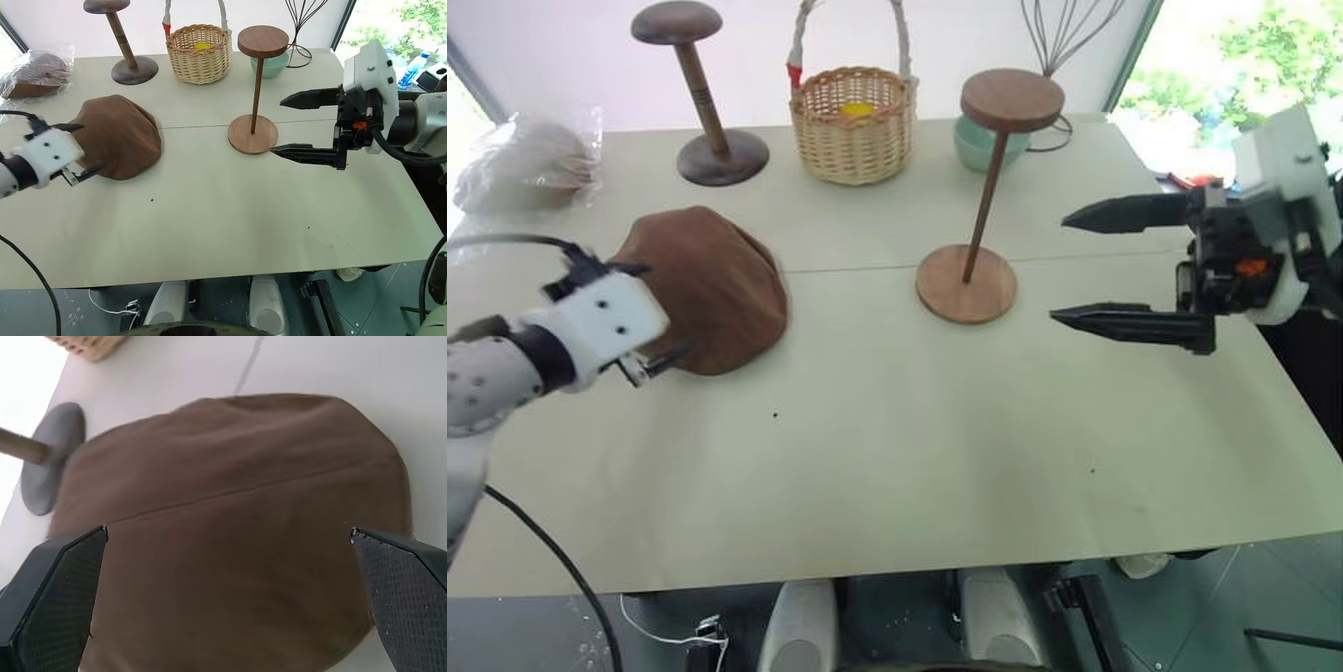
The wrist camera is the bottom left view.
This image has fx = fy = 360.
The camera sees point [289, 411] at a depth of 8 inches.
Point [408, 642] and point [290, 501] are 3 inches apart.
From the lens, point [341, 461] is about 6 inches away.
The range from the camera to point [392, 623] is 3 inches.
Relative to the camera, point [408, 642] sits at a depth of 3 inches.
The segment joining point [341, 461] and point [69, 650] has a length of 5 inches.
The estimated depth of point [363, 430] from the camera is 7 inches.
